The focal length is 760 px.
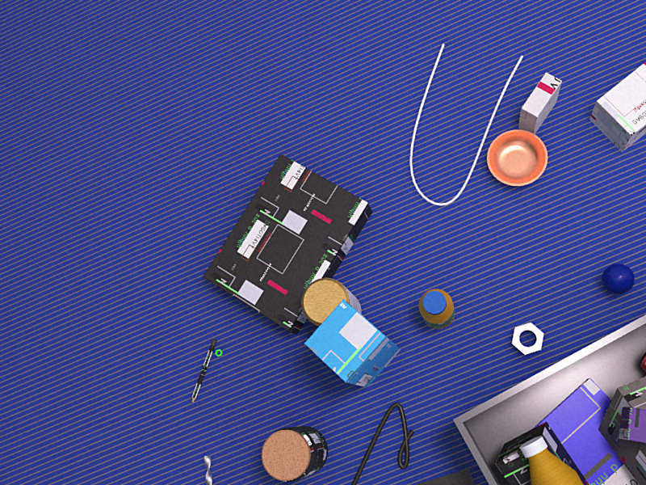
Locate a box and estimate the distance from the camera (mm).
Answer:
[539, 103], 1064 mm

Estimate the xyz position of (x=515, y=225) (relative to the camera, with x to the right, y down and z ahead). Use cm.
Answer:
(28.2, -2.4, 111.4)

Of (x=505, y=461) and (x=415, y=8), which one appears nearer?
(x=505, y=461)

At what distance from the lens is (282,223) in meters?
1.124

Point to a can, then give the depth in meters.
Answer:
(325, 299), 1.019 meters

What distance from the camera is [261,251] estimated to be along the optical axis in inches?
44.12

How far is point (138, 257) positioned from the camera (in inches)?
47.93

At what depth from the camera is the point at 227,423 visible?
1133 mm

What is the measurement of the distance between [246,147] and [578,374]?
60.6 centimetres

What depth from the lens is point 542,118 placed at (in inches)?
43.68

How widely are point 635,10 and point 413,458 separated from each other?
29.23 inches

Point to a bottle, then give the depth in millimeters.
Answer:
(437, 309), 996 millimeters

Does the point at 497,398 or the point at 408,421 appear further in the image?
the point at 408,421

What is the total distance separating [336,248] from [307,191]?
0.099m

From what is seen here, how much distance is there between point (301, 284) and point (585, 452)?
1.459 feet

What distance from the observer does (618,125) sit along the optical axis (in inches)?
41.50

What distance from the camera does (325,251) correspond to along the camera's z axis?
1102 millimetres

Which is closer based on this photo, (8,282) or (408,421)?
(408,421)

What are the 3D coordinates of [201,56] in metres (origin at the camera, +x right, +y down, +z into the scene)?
(-0.203, -0.310, 1.273)

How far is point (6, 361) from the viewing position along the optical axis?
4.012 feet
